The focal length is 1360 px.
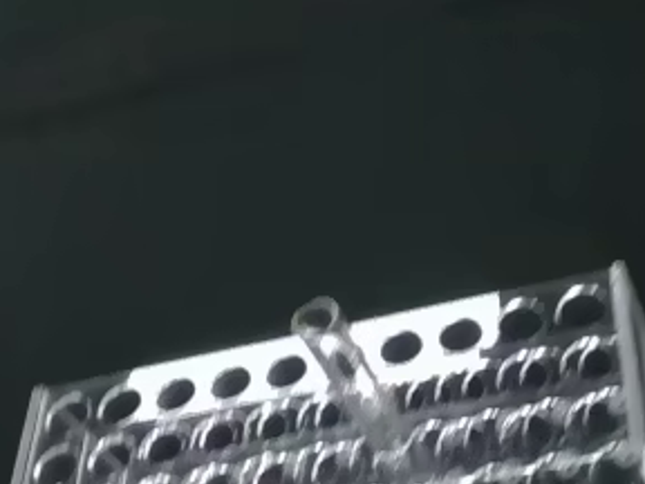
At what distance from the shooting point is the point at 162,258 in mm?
695

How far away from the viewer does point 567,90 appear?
0.662 metres

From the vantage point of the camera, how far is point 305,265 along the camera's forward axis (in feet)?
2.146

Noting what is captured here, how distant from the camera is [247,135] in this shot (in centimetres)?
73.1

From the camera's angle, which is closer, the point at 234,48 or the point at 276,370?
the point at 276,370

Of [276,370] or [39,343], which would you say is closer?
[276,370]

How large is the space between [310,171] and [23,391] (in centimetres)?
17.5

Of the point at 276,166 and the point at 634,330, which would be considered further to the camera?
the point at 276,166

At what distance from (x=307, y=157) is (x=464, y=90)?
8.7cm

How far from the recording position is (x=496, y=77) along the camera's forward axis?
0.687 m

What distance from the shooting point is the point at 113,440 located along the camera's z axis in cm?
54.9

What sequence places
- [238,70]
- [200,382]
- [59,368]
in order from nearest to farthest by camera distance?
[200,382]
[59,368]
[238,70]

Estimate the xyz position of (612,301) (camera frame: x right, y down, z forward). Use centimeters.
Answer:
(10.6, 2.2, 49.4)

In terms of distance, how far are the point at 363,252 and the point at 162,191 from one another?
0.441 feet

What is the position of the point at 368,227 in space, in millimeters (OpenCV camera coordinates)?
(22, -7, 655)

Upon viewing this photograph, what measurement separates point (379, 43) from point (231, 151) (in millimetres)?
99

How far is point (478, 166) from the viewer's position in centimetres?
65.3

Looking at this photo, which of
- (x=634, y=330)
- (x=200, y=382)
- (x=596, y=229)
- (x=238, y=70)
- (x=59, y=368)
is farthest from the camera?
(x=238, y=70)

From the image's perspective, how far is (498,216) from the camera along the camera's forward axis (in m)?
0.629

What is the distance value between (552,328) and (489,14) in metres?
0.269

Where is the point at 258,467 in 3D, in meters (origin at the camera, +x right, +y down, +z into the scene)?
(-0.024, 0.087, 0.528)

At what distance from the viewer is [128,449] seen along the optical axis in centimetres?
54.8
